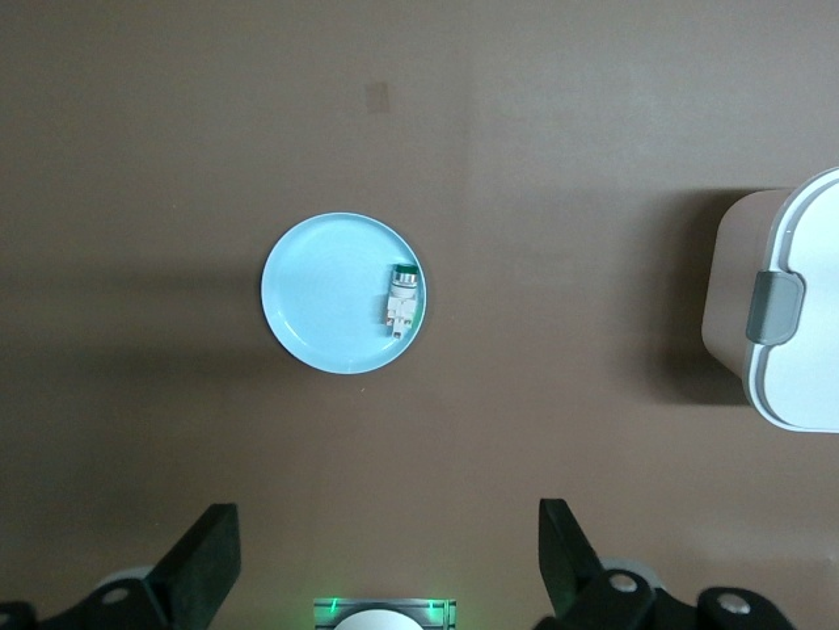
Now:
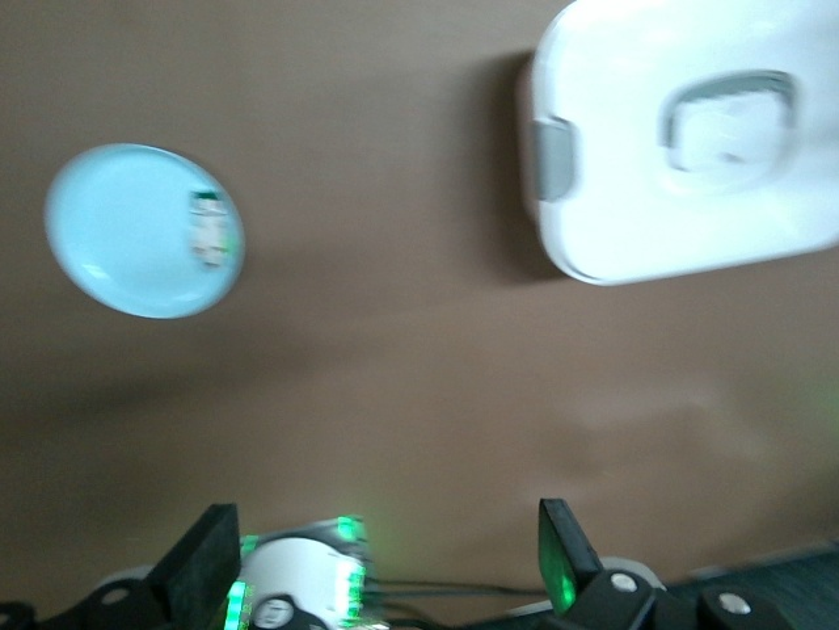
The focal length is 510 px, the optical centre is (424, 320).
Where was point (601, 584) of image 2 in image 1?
on the gripper
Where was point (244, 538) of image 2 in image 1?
[332, 599]
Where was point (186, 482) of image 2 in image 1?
[301, 530]
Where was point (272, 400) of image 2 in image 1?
[406, 469]
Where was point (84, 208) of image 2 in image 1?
[292, 259]
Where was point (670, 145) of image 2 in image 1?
out of view
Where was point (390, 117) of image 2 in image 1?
[589, 227]
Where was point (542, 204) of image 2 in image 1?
[755, 346]
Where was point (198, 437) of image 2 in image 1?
[326, 489]
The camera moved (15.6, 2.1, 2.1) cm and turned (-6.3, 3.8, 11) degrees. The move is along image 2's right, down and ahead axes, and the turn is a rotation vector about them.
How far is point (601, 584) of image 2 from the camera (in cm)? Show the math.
Same point in image 1: it moves with the camera, so can't triangulate
Estimated depth ≈ 10.5 cm
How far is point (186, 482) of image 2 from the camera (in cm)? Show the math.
Same point in image 1: (301, 530)
Lens distortion: small
Corrected for the turn = (301, 530) rotated by (6.3, -3.8, -11) degrees = (307, 492)
Parallax in x = 307 - 186 = 121 px
Pixels from centre = 307 - 424 = -117 px
Depth = (focal length · move right - pixels from centre · move ahead) / parallax = (510 · 15.6 - (-117) · 2.1) / 121 = (7956 - (-245.7)) / 121 = 8201.7 / 121 = 67.8 cm
